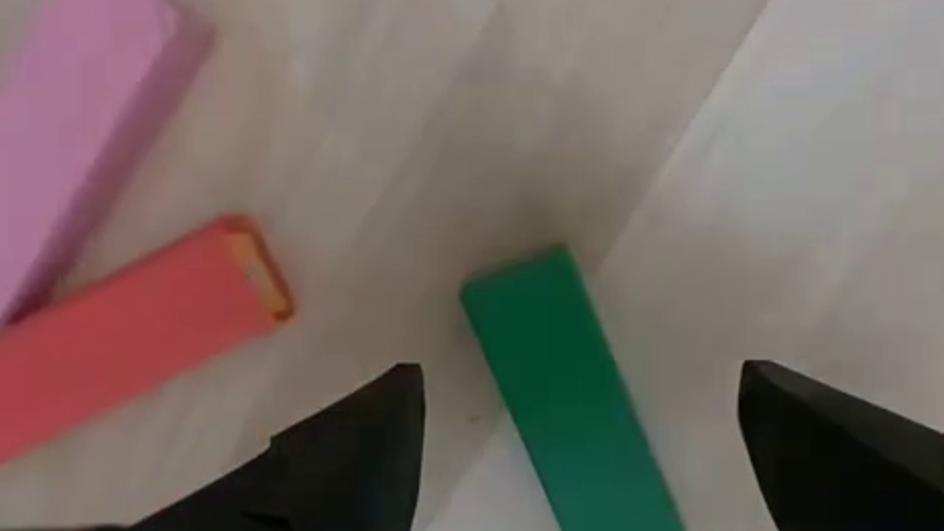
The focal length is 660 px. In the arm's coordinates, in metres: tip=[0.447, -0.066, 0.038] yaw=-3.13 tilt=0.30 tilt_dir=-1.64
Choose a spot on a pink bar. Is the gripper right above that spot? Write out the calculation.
Pink bar: at (43, 135)
Where the gripper would land: (563, 352)
Offset right in the image ≈ -0.108 m
Offset up in the image ≈ 0.045 m
Image right, in the arm's axes = (cos(yaw), sin(yaw)) = (cos(-3.13), sin(-3.13)) = (-1.000, -0.012)
Image up, in the arm's axes = (-sin(yaw), cos(yaw)) = (0.012, -1.000)
Move = offset right × image right + offset up × image up = -0.108 × (-1.000, -0.012) + 0.045 × (0.012, -1.000) = (0.109, -0.044) m
New position = tip + move = (0.447, -0.066) + (0.109, -0.044) = (0.556, -0.110) m
Length of the move = √(0.109² + (-0.044)²) = 0.118 m
Lined up (within 0.02 m)? 0.118 ≥ 0.02, so no
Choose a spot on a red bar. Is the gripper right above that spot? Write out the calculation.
Red bar: at (92, 344)
Where the gripper would land: (563, 352)
Offset right in the image ≈ -0.096 m
Offset up in the image ≈ 0.003 m
Image right, in the arm's axes = (cos(yaw), sin(yaw)) = (cos(-3.13), sin(-3.13)) = (-1.000, -0.012)
Image up, in the arm's axes = (-sin(yaw), cos(yaw)) = (0.012, -1.000)
Move = offset right × image right + offset up × image up = -0.096 × (-1.000, -0.012) + 0.003 × (0.012, -1.000) = (0.096, -0.002) m
New position = tip + move = (0.447, -0.066) + (0.096, -0.002) = (0.543, -0.068) m
Length of the move = √(0.096² + (-0.002)²) = 0.096 m
Lined up (within 0.02 m)? 0.096 ≥ 0.02, so no
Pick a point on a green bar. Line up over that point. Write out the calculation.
Green bar: at (576, 422)
Where the gripper would land: (563, 352)
Offset right in the image ≈ 0.003 m
Offset up in the image ≈ -0.015 m
Image right, in the arm's axes = (cos(yaw), sin(yaw)) = (cos(-3.13), sin(-3.13)) = (-1.000, -0.012)
Image up, in the arm's axes = (-sin(yaw), cos(yaw)) = (0.012, -1.000)
Move = offset right × image right + offset up × image up = 0.003 × (-1.000, -0.012) + (-0.015) × (0.012, -1.000) = (-0.003, 0.015) m
New position = tip + move = (0.447, -0.066) + (-0.003, 0.015) = (0.444, -0.051) m
Length of the move = √((-0.003)² + 0.015²) = 0.015 m
Lined up before the move (within 0.02 m)? 0.015 < 0.02, so yes
